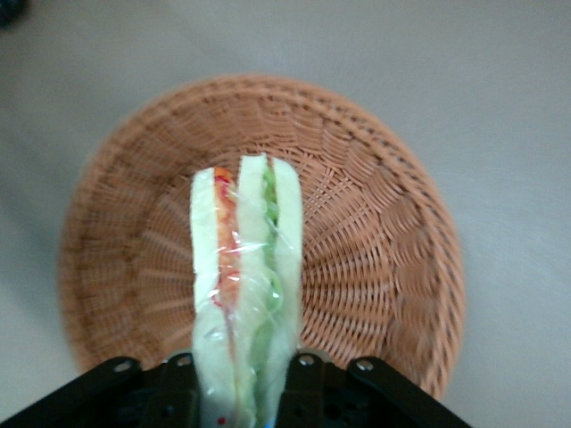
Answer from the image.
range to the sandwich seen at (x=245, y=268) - 12.8 cm
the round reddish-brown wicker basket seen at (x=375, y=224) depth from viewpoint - 25.5 cm
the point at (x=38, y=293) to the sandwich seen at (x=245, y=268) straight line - 32.3 cm
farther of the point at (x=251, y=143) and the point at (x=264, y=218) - the point at (x=251, y=143)
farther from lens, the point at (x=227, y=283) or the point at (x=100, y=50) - the point at (x=100, y=50)
